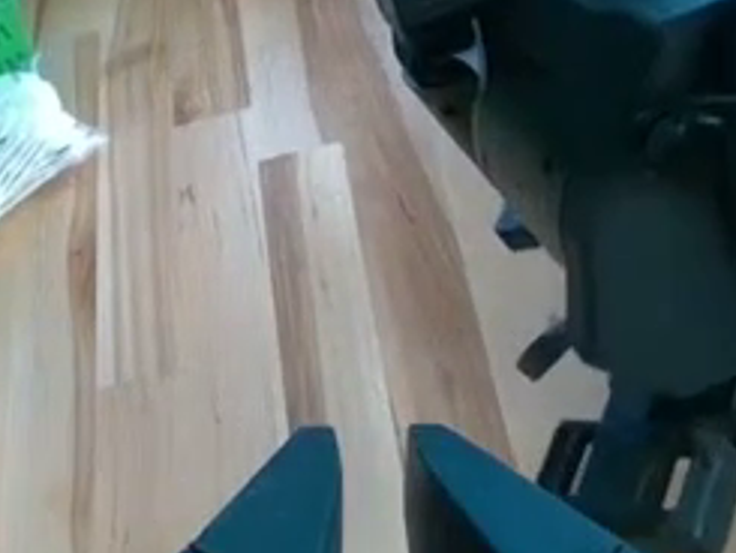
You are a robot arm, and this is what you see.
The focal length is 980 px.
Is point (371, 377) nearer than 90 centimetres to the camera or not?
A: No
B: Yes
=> B
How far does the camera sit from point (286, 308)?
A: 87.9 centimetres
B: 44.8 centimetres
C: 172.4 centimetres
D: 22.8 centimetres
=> B
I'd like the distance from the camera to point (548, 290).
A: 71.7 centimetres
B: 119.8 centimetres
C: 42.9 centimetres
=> C
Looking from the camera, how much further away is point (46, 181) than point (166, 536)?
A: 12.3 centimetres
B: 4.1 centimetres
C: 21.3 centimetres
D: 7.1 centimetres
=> A
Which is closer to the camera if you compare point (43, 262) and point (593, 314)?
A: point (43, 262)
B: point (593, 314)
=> B
